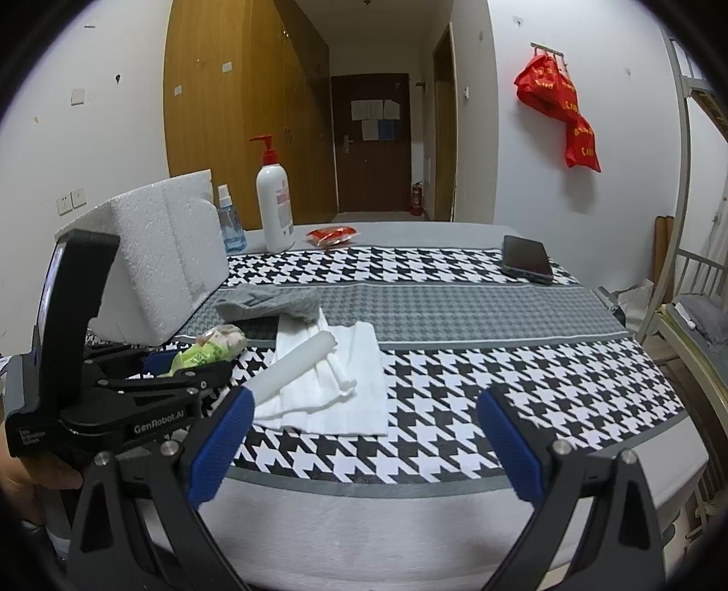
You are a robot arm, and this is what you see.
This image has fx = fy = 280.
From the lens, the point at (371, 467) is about 5.6 inches away.
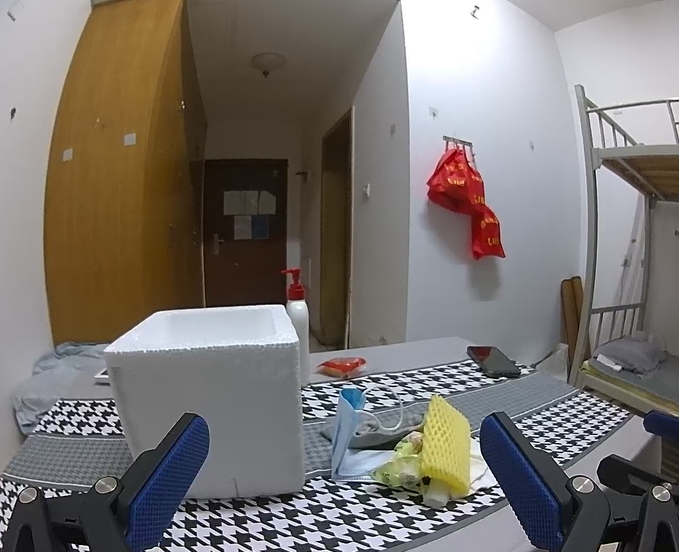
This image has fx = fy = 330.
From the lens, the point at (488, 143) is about 66.8 inches away.
